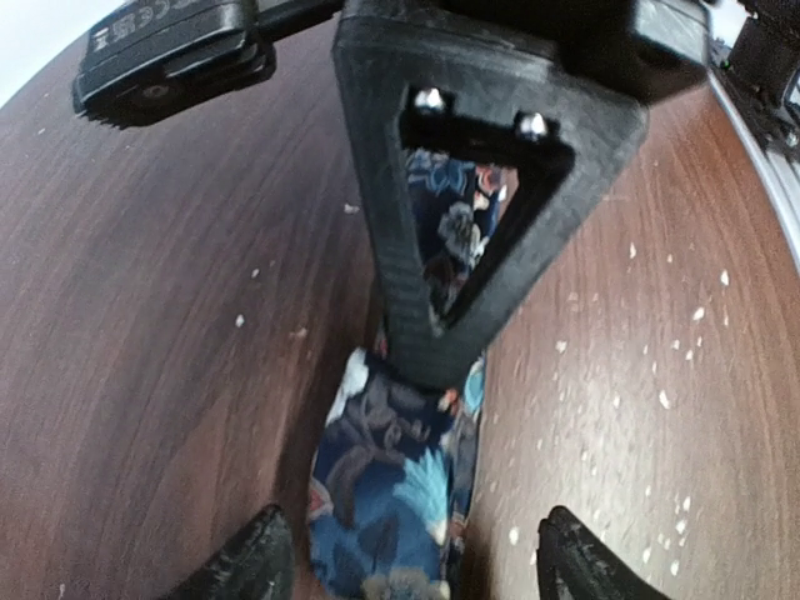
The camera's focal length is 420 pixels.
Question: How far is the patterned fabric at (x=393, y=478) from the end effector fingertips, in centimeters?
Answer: The patterned fabric at (x=393, y=478) is 1.7 centimeters away.

